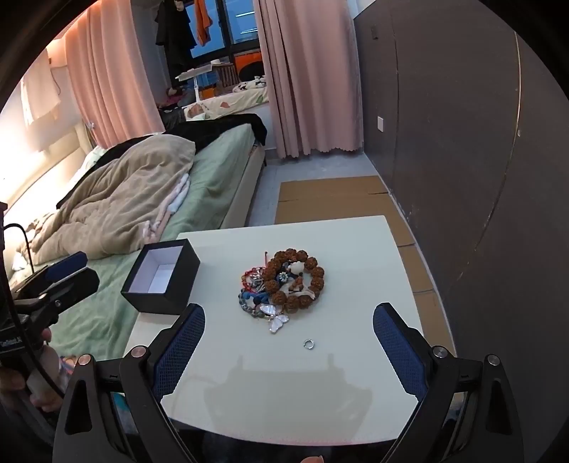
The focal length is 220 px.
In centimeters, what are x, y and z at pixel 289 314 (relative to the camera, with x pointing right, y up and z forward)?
(0.3, -9.3, 28.3)

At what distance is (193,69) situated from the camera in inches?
50.41

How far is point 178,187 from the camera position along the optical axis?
2.029ft

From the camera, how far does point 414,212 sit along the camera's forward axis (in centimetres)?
89.6

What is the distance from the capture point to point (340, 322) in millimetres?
261

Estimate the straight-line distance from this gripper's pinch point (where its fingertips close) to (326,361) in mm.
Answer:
148

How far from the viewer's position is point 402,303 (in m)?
0.26

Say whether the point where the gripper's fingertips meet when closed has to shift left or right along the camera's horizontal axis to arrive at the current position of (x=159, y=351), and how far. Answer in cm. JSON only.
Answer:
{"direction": "left", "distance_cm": 5.1}

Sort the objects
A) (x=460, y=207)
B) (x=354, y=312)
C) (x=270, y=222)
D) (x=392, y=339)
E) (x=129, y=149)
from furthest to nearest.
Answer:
(x=270, y=222) → (x=129, y=149) → (x=460, y=207) → (x=354, y=312) → (x=392, y=339)

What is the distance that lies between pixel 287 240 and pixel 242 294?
0.13 m

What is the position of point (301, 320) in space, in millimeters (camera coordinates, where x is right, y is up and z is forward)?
(18, -98, 275)

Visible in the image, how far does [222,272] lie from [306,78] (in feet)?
5.00

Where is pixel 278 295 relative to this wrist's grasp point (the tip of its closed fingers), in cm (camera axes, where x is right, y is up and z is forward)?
(-1.3, -2.6, 13.9)

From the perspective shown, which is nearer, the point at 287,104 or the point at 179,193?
the point at 179,193

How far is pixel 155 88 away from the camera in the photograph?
1636 millimetres

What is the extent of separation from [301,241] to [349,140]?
148.7cm

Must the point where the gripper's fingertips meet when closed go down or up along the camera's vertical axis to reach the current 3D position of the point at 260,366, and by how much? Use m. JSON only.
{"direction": "down", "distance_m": 0.111}

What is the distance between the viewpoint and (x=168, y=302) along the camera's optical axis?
0.27 m

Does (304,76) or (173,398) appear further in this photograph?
(304,76)

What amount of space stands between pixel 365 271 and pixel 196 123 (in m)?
1.32

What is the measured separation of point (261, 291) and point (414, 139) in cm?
91.0

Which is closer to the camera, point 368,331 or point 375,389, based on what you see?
point 375,389

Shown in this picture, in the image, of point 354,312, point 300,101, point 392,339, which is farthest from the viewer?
point 300,101

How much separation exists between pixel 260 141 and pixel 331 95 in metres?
0.63

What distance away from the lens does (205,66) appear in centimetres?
127.1

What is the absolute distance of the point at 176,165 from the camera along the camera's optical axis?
67.7 centimetres

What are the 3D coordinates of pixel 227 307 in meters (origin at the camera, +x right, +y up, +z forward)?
(-0.088, -0.092, 0.306)
